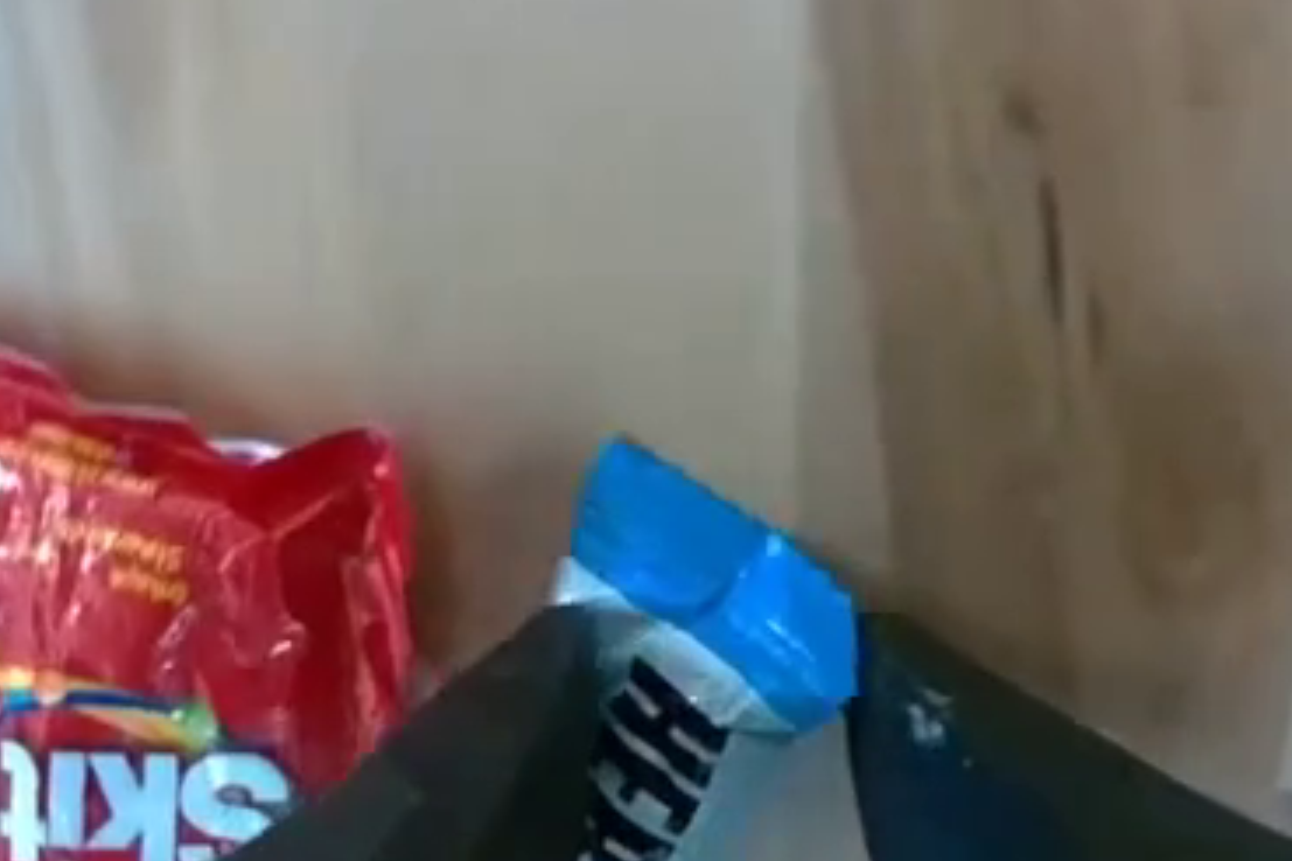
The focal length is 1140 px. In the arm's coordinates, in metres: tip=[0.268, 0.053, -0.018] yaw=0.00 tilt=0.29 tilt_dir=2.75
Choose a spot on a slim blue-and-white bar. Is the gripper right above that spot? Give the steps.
Slim blue-and-white bar: at (681, 719)
Where the gripper would land: (739, 666)
Offset right in the picture: about -0.002 m
Offset up in the picture: about 0.002 m
Picture right, in the arm's axes = (cos(yaw), sin(yaw)) = (cos(0.00), sin(0.00)) = (1.000, 0.000)
Picture up, in the arm's axes = (-sin(yaw), cos(yaw)) = (0.000, 1.000)
Move = offset right * picture right + offset up * picture up = -0.002 * (1.000, 0.000) + 0.002 * (0.000, 1.000) = (-0.002, 0.002) m
Goal = tip + move = (0.268, 0.053) + (-0.002, 0.002) = (0.266, 0.055) m
Length of the move = sqrt((-0.002)^2 + 0.002^2) = 0.003 m
Lined up (within 0.02 m)? 0.003 < 0.02, so yes
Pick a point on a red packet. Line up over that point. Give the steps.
Red packet: at (71, 617)
Where the gripper would land: (739, 666)
Offset right in the picture: about -0.054 m
Offset up in the picture: about 0.009 m
Picture right, in the arm's axes = (cos(yaw), sin(yaw)) = (cos(0.00), sin(0.00)) = (1.000, 0.000)
Picture up, in the arm's axes = (-sin(yaw), cos(yaw)) = (0.000, 1.000)
Move = offset right * picture right + offset up * picture up = -0.054 * (1.000, 0.000) + 0.009 * (0.000, 1.000) = (-0.054, 0.009) m
Goal = tip + move = (0.268, 0.053) + (-0.054, 0.009) = (0.214, 0.062) m
Length of the move = sqrt((-0.054)^2 + 0.009^2) = 0.055 m
Lined up to begin with (within 0.02 m)? 0.055 >= 0.02, so no
